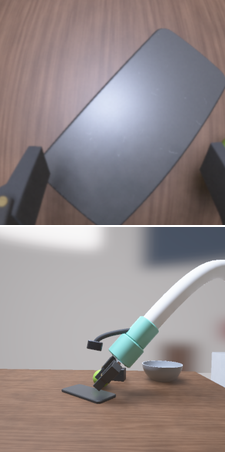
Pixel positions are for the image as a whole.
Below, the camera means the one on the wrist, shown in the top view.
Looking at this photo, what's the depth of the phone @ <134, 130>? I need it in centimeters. approx. 11.9 centimeters
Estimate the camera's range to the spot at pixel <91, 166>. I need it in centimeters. approx. 11.4 centimeters
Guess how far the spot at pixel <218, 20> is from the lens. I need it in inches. approx. 5.8 inches
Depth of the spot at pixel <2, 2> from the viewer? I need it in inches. approx. 6.2 inches
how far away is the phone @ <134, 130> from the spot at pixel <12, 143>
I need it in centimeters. approx. 9.5 centimeters
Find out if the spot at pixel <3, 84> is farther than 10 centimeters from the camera yes
